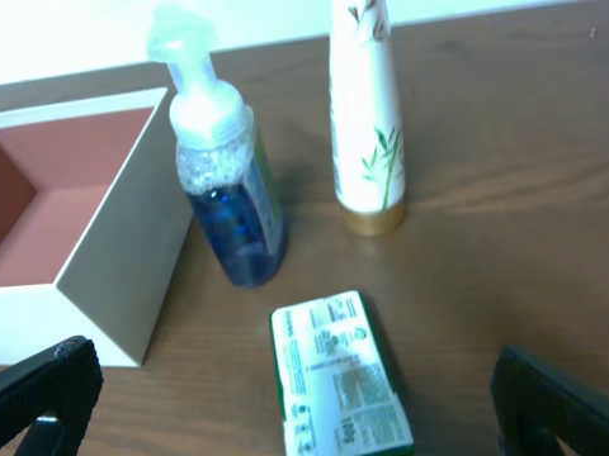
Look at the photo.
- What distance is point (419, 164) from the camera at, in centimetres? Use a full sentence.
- Point (419, 164) sits 34.8 cm from the camera.
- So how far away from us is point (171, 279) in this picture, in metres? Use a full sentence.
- Measured from the camera, point (171, 279) is 0.304 m away.
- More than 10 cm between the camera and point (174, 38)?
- yep
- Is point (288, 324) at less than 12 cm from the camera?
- nope
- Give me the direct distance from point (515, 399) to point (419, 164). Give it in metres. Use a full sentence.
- In the real scene, point (515, 399) and point (419, 164) are separated by 0.281 m, point to point.
